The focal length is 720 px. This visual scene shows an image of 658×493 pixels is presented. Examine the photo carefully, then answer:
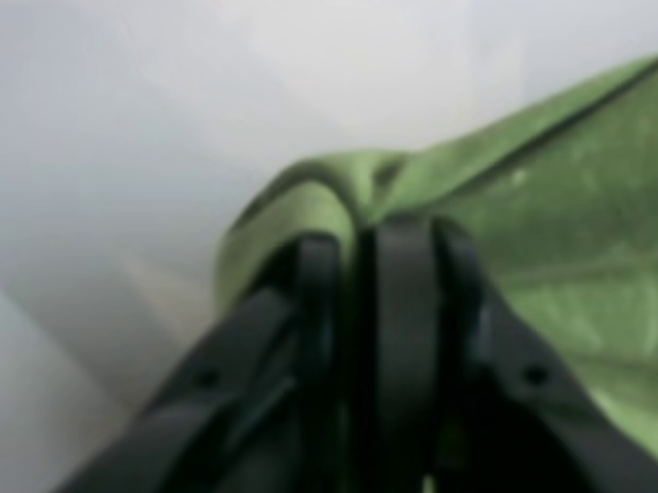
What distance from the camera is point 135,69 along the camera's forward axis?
525 mm

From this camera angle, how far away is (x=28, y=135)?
0.57m

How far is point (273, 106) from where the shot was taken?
1.755 feet

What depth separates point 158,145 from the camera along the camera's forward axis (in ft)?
1.85

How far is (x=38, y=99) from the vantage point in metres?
0.55

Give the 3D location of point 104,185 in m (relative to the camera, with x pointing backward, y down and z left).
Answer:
(-0.596, -0.047, 0.178)

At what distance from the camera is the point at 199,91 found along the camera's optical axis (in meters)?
0.53

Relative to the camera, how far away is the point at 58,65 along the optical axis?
53.0 centimetres

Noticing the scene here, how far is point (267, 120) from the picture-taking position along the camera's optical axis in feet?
1.78

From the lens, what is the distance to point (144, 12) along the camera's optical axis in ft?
1.63
